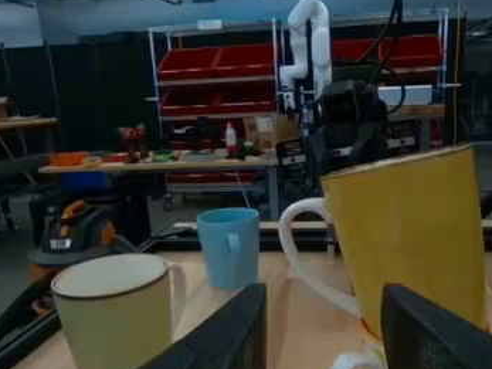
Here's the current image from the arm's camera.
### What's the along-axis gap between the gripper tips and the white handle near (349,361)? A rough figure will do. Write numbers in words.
Six inches.

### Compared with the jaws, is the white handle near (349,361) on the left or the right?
Right.

